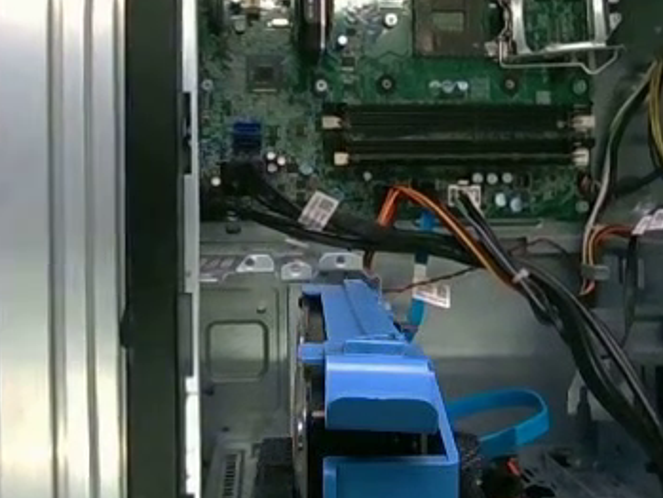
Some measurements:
Estimate how far from the lens point (544,179) is. (in centimetres) Number only.
45.2
Could you estimate how far point (378,261) is from the camera (centimetres)? Number only.
40.5
Identify whichever of point (358,449) and point (428,107) lies farther from the camera.
point (428,107)
how far away is point (428,107) from point (378,261)
(in centimetres) Number only.
10.0
Range to point (542,320) (centimetres)? Number only.
40.2
